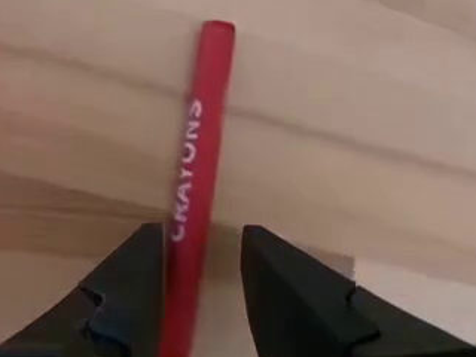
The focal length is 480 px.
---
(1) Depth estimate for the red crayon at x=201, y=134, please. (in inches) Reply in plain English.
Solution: From where the picture was taken, the red crayon at x=201, y=134 is about 4.4 in away.
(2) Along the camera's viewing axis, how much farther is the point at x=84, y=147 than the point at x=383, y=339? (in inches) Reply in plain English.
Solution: The depth of the point at x=84, y=147 exceeds that of the point at x=383, y=339 by 1.7 in.
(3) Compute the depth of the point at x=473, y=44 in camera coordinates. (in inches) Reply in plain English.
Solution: From where the picture was taken, the point at x=473, y=44 is about 5.4 in away.
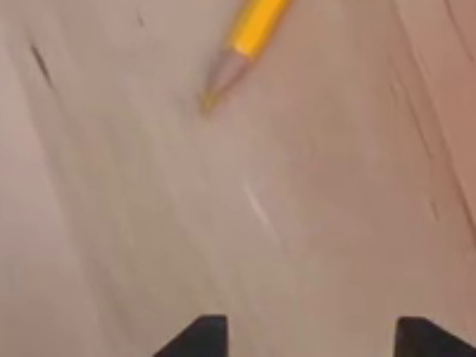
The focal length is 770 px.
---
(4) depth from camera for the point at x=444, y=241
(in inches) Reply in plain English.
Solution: The distance between the lens and the point at x=444, y=241 is 7.3 in.
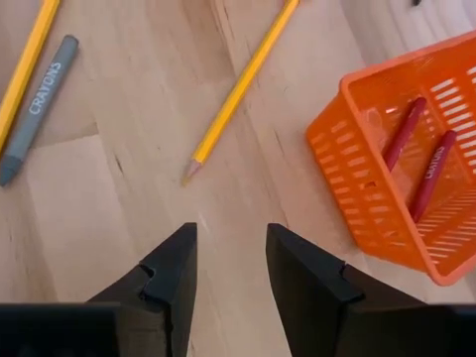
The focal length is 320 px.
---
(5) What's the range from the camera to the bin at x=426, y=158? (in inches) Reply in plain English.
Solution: The camera is separated from the bin at x=426, y=158 by 10.1 in.
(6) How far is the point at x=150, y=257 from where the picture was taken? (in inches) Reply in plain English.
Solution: The camera's distance to the point at x=150, y=257 comes out to 3.0 in.
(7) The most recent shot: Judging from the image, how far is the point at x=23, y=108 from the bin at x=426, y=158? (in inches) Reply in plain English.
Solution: A straight line from the point at x=23, y=108 to the bin at x=426, y=158 would be 10.8 in long.
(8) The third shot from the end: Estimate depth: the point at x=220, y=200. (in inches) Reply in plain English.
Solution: The depth of the point at x=220, y=200 is 4.6 in.
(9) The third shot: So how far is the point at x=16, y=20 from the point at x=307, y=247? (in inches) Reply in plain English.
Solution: Taking depth into account, the point at x=16, y=20 and the point at x=307, y=247 are 7.5 in apart.
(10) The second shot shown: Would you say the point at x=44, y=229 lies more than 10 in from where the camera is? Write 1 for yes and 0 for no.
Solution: 0
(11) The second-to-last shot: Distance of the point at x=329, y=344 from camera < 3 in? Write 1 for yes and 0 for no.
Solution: 0
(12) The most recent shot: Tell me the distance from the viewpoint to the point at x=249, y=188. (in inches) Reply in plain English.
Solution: In camera coordinates, the point at x=249, y=188 has a depth of 7.7 in.
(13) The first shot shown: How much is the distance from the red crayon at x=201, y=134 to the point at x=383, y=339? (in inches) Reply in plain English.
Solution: The actual distance between the red crayon at x=201, y=134 and the point at x=383, y=339 is close to 2.5 in.
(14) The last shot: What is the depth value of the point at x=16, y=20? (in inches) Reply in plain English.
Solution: The distance from the camera to the point at x=16, y=20 is 6.5 in.
